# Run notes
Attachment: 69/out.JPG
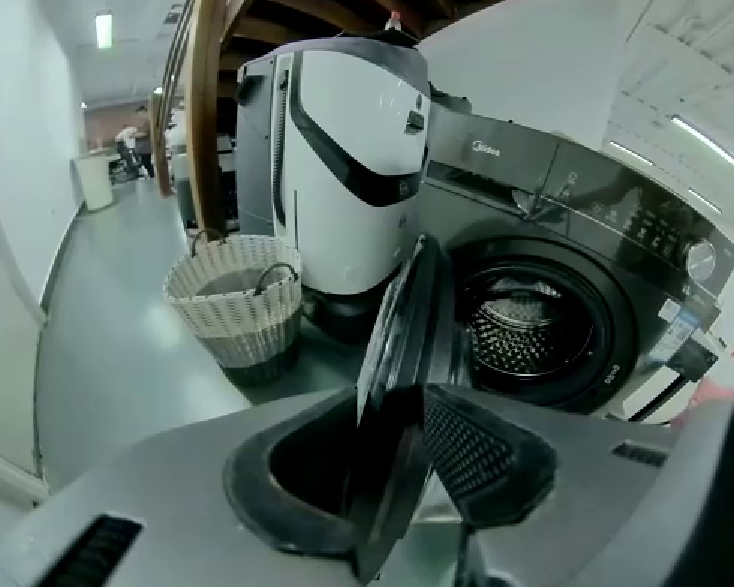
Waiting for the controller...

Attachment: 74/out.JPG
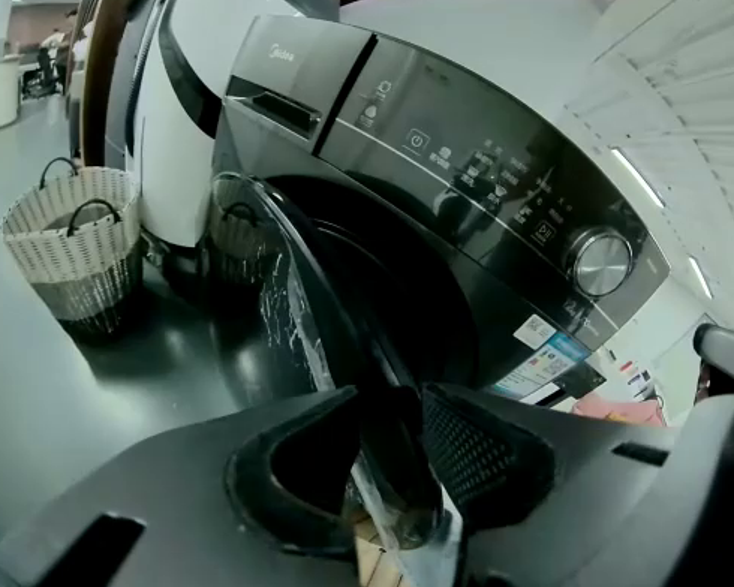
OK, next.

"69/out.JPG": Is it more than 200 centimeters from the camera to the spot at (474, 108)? No
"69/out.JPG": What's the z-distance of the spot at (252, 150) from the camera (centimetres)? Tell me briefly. 67.0 centimeters, roughly.
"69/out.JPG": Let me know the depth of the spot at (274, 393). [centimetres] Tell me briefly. About 77.0 centimeters from the camera.
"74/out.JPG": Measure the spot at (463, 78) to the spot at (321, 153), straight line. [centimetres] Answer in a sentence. The distance is about 14.7 centimeters.
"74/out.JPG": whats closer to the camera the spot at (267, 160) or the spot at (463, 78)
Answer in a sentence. The nearer one is the spot at (463, 78).
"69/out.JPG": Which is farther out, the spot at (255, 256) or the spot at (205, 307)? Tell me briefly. The spot at (255, 256).
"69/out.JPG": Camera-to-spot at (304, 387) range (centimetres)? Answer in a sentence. I'd estimate 80.7 centimeters.
